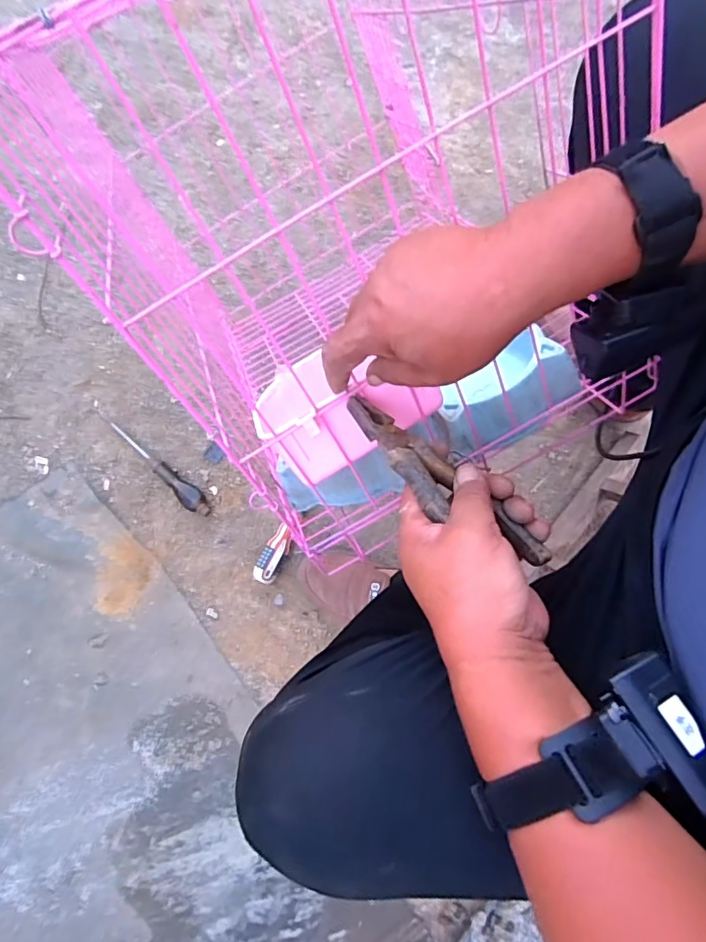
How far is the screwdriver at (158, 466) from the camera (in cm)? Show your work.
Edge pixels: (97, 408), (204, 515)
Actual size across the line of sight ≈ 23.0 cm
Size in the image = √((204 − 97)² + (515 − 408)²) = 151 px
Focal length ≈ 520 px
Depth = focal length × actual size / size in the image = 520 × 23.0 / 151 = 79.2 cm
